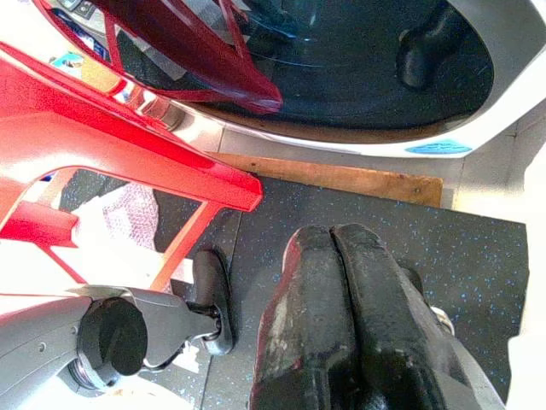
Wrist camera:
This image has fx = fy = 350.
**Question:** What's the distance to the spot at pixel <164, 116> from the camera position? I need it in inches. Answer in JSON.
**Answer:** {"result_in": 36.7}

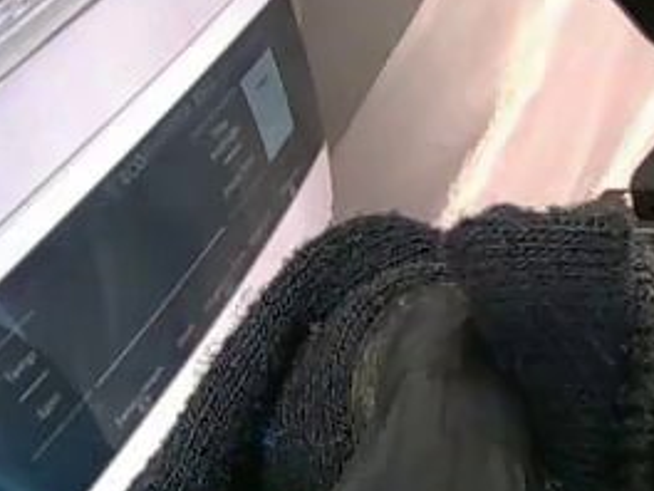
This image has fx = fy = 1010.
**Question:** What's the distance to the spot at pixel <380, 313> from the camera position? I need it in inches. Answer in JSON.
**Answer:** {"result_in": 3.9}

